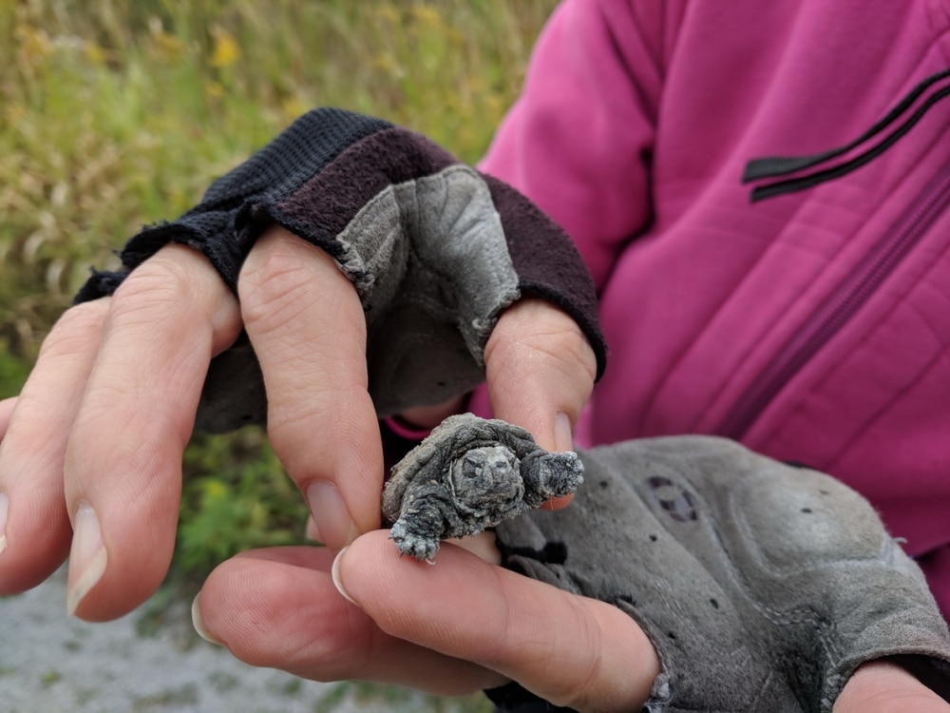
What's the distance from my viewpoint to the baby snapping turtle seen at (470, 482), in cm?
I'd estimate 15.1cm.
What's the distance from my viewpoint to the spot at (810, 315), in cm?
I'd estimate 21.5cm.
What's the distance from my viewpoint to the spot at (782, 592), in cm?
I'd estimate 17.3cm.
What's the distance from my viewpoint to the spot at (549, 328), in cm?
I'd estimate 17.1cm.
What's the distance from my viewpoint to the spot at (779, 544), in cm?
I'd estimate 17.7cm.
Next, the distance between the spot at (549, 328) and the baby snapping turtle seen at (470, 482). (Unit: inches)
1.4in
